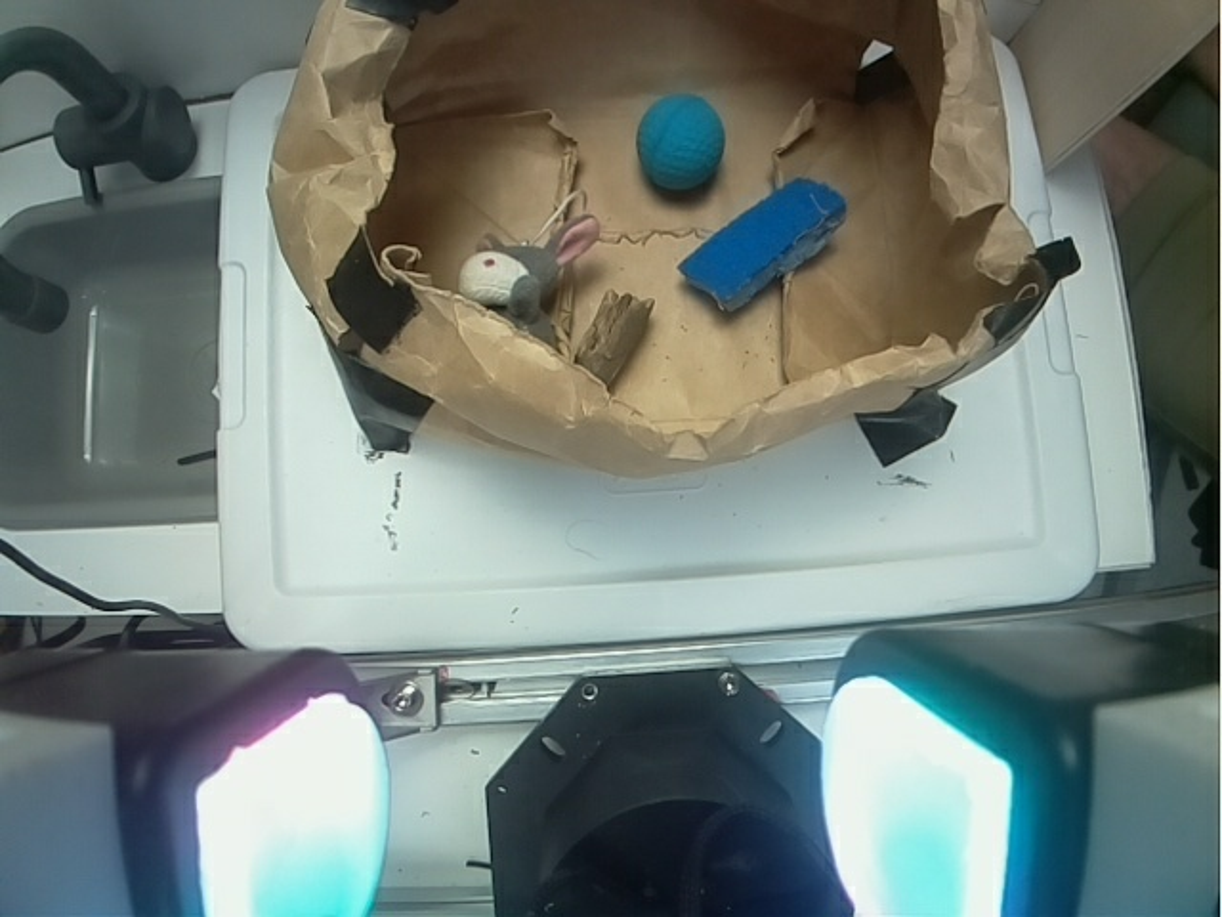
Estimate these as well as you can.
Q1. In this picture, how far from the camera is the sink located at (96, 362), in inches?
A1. ~12.6 inches

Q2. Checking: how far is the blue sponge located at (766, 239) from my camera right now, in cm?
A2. ~27.1 centimetres

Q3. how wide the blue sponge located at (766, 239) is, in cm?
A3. ~3.2 centimetres

